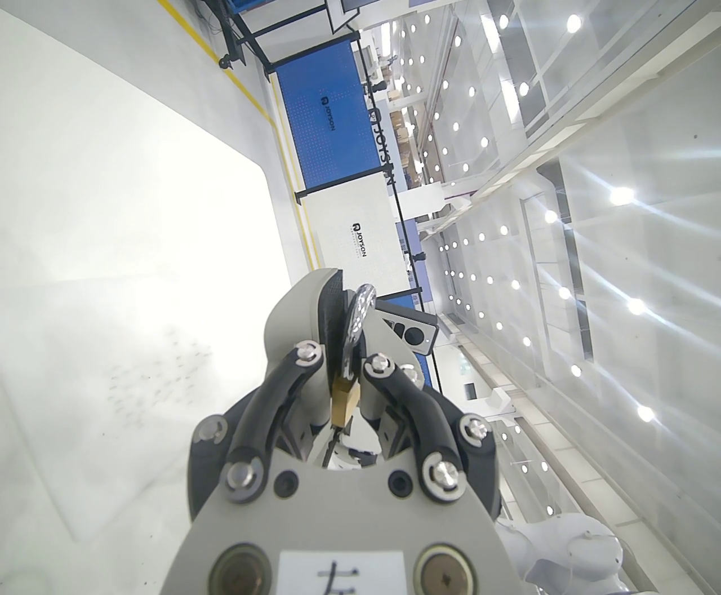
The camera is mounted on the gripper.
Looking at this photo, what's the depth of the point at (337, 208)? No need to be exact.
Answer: 123 in
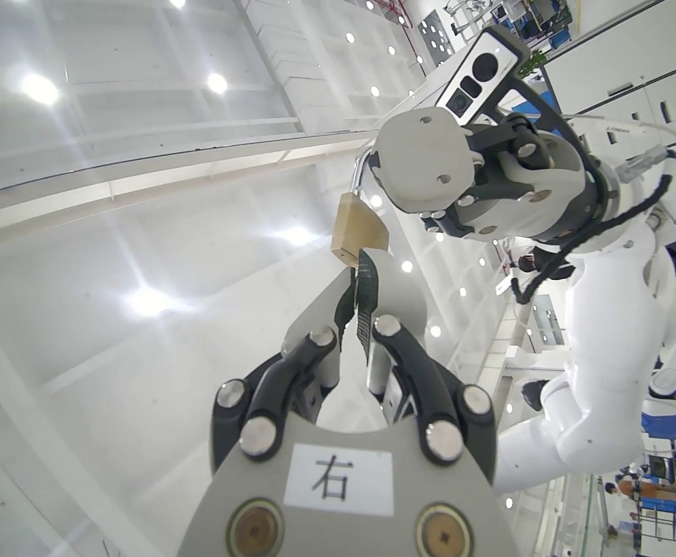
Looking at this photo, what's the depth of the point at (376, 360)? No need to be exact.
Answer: 4 in
